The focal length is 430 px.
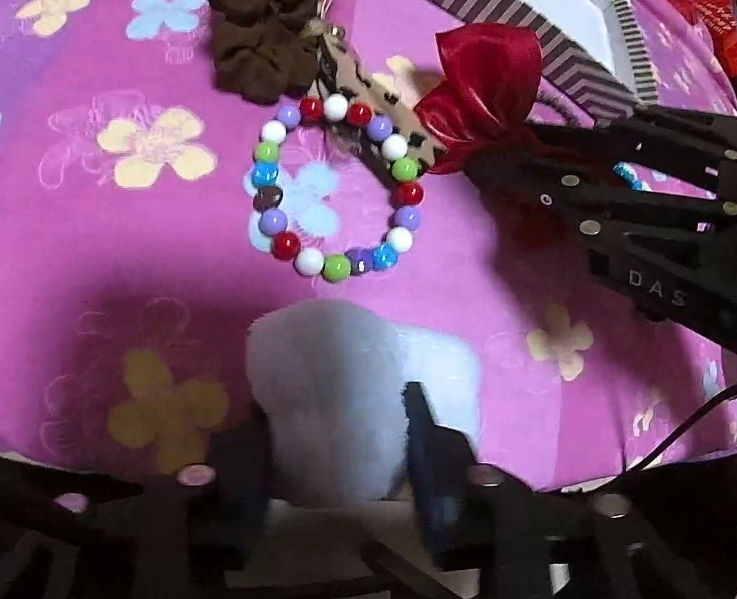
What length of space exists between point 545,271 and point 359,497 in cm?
14.5

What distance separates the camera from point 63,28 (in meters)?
0.124

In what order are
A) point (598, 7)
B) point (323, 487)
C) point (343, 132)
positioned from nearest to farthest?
point (323, 487) → point (343, 132) → point (598, 7)

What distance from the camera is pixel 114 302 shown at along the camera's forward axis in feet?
0.386

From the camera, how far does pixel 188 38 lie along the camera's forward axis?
0.148m

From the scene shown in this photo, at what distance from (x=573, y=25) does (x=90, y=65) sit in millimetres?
364

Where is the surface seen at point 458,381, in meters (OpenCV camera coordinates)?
(0.027, 0.025, 0.126)

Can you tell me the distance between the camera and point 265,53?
0.452ft

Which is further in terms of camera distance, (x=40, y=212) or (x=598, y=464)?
(x=598, y=464)

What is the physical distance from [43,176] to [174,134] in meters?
0.052

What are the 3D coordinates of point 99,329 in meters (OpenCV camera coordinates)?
(-0.084, 0.010, 0.114)

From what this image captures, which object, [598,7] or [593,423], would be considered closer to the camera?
[593,423]

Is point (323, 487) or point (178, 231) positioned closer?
point (323, 487)

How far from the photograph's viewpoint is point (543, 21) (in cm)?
19.6

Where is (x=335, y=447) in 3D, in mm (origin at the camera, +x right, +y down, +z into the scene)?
(-7, 33, 91)

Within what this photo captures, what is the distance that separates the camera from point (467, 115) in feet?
0.552

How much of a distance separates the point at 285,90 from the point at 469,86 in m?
0.078

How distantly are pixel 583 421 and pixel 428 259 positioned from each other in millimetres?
111

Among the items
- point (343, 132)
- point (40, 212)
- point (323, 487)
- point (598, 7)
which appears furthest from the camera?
point (598, 7)

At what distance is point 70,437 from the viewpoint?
10.3 cm

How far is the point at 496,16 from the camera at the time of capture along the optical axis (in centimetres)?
20.7

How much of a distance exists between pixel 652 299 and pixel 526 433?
0.083 metres

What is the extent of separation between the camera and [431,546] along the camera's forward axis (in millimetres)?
71
